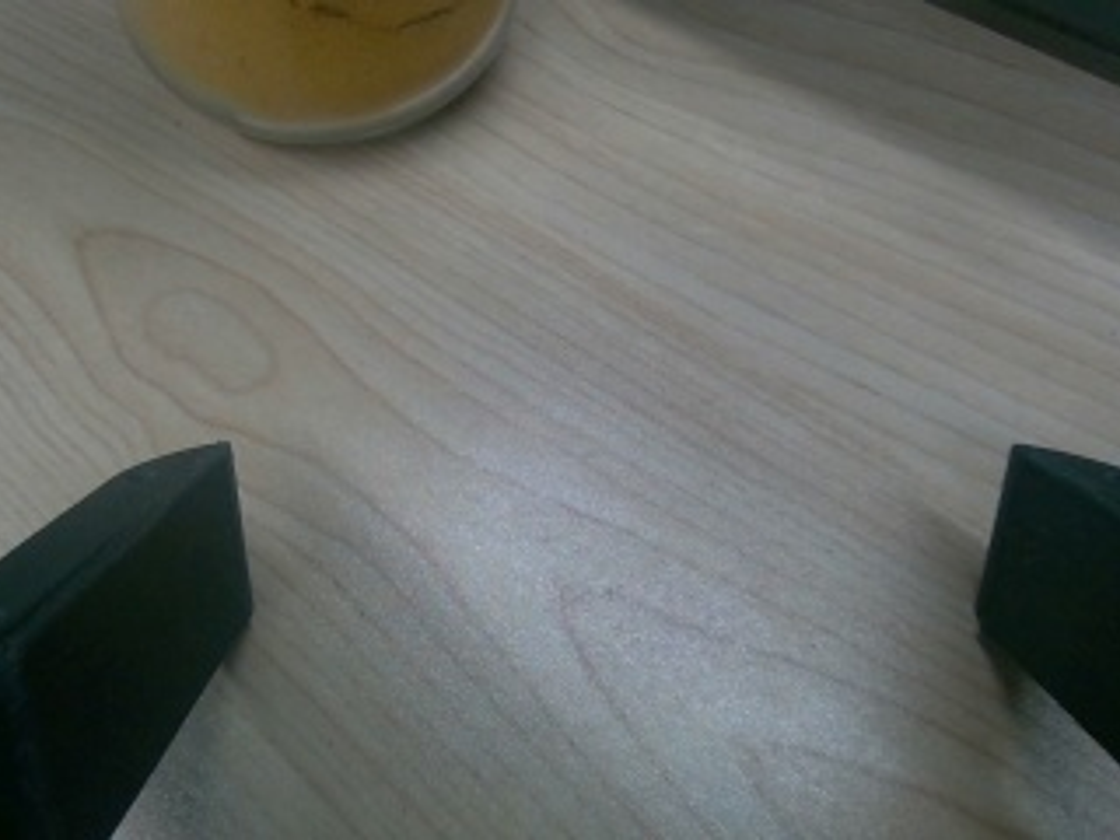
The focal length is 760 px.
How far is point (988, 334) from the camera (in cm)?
10.9
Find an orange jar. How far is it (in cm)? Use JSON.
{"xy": [320, 61], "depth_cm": 10.7}
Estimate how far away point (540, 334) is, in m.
0.11
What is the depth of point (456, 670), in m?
0.09
